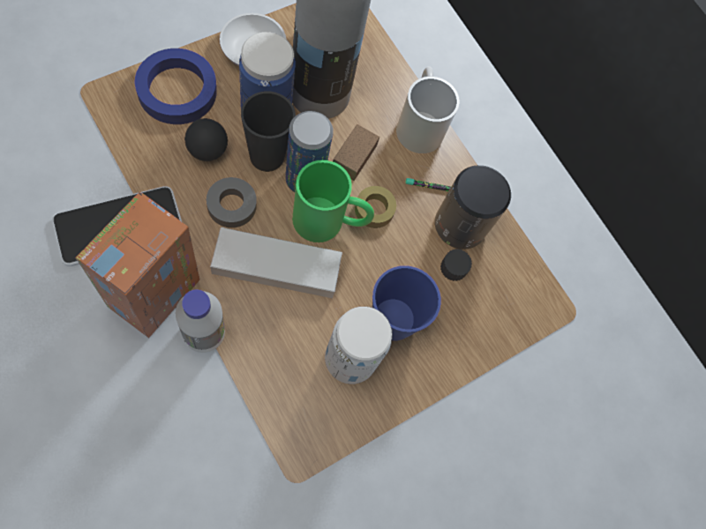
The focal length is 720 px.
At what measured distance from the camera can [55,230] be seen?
2.981ft

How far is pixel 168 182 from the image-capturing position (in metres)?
0.960

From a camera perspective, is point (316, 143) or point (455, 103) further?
point (455, 103)

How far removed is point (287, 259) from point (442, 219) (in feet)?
0.693

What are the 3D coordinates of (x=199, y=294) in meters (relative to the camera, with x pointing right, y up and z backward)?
(-0.168, -0.033, -0.785)

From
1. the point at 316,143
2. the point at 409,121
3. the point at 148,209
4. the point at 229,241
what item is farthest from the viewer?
the point at 409,121

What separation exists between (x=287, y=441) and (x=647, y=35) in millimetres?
738

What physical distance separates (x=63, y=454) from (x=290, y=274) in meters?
0.337

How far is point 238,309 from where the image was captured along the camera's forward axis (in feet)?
2.989

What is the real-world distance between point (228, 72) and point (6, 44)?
0.308 meters

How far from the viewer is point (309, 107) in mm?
999

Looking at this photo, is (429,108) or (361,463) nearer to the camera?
(361,463)

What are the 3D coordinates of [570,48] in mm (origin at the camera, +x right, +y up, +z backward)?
(350, 348, -1156)

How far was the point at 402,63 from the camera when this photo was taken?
1076mm

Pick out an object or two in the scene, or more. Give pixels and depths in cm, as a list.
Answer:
- box (356, 151): 98.2 cm
- ball (206, 139): 93.0 cm

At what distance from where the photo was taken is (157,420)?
85.3 centimetres

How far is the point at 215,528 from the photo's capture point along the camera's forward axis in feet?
2.688

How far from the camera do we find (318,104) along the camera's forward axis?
0.988 metres
